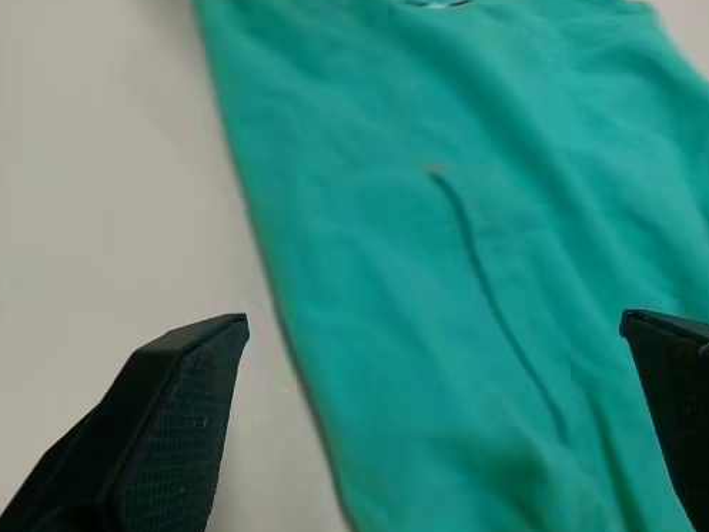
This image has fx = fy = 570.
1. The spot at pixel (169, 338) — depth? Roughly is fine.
0.09 m
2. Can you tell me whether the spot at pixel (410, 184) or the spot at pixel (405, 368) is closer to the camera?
the spot at pixel (405, 368)
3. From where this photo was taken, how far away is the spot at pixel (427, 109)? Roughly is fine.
0.24 m
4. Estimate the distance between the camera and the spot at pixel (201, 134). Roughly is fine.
0.20 m
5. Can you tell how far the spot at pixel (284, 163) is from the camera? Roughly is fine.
0.20 m
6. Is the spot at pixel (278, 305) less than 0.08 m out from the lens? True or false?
false
